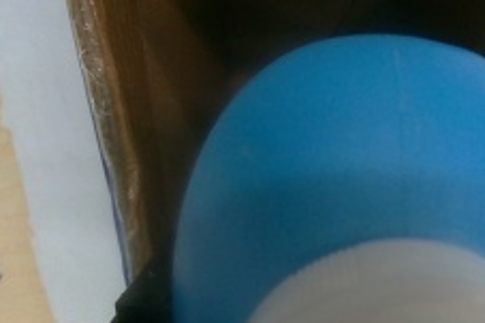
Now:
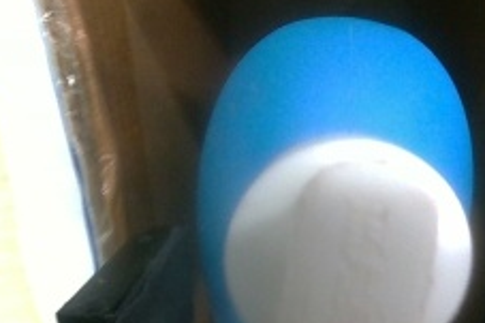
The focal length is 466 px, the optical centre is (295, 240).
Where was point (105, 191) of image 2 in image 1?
[131, 196]
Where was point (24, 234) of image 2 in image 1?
[38, 238]
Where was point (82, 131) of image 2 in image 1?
[112, 146]
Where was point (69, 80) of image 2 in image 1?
[101, 104]
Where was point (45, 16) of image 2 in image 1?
[81, 52]
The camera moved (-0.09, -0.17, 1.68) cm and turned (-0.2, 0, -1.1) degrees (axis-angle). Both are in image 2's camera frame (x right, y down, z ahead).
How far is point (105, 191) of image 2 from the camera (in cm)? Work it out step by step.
Same point in image 1: (131, 196)
Lens distortion: small
Without the rotation = (131, 196) rotated by (0.2, 0, 1.1) degrees = (132, 191)
Shift in x = 132 - 105 = 27 px
Pixels from centre = 132 - 295 = -163 px
Depth = (focal length * move right - pixels from centre * move ahead) / shift = (466 * (-0.09) - (-163) * 1.68) / 27 = (-41.94 - (-273.84)) / 27 = 231.9 / 27 = 8.6 cm
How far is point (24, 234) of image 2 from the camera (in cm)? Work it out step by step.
Same point in image 1: (38, 238)
Lens distortion: small
Without the rotation = (38, 238) rotated by (0.2, 0, 1.1) degrees = (38, 231)
Shift in x = 38 - 24 = 14 px
Pixels from centre = 38 - 295 = -257 px
Depth = (focal length * move right - pixels from centre * move ahead) / shift = (466 * (-0.09) - (-257) * 1.68) / 14 = (-41.94 - (-431.76)) / 14 = 389.82 / 14 = 27.8 cm
